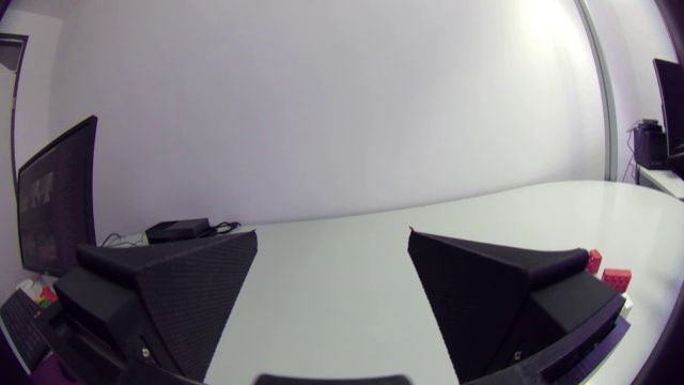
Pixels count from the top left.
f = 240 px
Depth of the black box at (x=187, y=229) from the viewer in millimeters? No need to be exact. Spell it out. six hundred seventy-three millimetres
